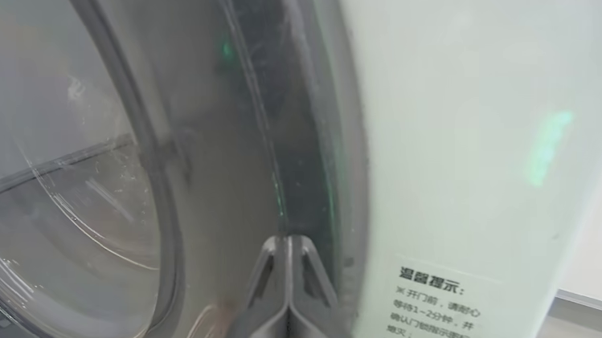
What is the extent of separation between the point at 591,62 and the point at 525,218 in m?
0.047

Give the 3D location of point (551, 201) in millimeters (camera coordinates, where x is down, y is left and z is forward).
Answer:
(10, -78, 126)

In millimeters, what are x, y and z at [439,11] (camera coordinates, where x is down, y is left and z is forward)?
(-43, -38, 119)

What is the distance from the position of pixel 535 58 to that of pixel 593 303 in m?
0.812

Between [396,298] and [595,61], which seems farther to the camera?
[396,298]

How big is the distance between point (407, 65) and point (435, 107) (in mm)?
15

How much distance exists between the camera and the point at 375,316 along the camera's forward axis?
5.86 inches

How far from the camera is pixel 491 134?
0.124 m

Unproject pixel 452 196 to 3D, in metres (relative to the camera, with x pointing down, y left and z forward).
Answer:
(0.009, -0.049, 0.130)

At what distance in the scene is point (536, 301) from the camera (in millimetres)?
134

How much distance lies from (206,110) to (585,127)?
10.9 centimetres

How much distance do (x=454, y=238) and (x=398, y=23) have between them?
6.9cm

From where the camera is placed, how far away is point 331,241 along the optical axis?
12.2 cm

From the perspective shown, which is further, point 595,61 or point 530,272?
point 530,272

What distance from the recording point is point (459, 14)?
119 millimetres

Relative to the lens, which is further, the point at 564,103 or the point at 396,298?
the point at 396,298

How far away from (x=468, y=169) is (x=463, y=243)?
0.025 metres

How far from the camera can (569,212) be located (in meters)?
0.126

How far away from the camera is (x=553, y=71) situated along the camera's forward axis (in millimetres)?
115

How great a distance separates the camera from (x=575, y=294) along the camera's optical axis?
719 mm

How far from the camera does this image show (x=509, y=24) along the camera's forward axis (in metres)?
0.116
